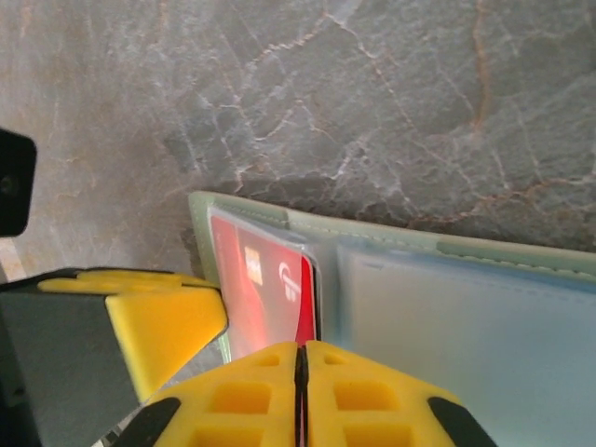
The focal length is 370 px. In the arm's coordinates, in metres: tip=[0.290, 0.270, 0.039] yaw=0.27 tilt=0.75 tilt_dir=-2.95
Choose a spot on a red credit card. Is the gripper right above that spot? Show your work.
Red credit card: pixel (265, 277)
Spot straight below the gripper: (334, 332)
Gap right in the picture ≈ -0.027 m
Gap up in the picture ≈ 0.007 m
Picture right, in the arm's axes = (cos(yaw), sin(yaw)) = (cos(0.27), sin(0.27)) = (0.964, 0.267)
Picture up, in the arm's axes = (-sin(yaw), cos(yaw)) = (-0.267, 0.964)
Move = gap right × picture right + gap up × picture up = -0.027 × (0.964, 0.267) + 0.007 × (-0.267, 0.964) = (-0.028, 0.000) m
Goal = tip + move = (0.290, 0.270) + (-0.028, 0.000) = (0.262, 0.270) m
Length of the move = √((-0.028)² + 0.000²) = 0.028 m
Lined up (within 0.02 m)? 0.028 ≥ 0.02, so no
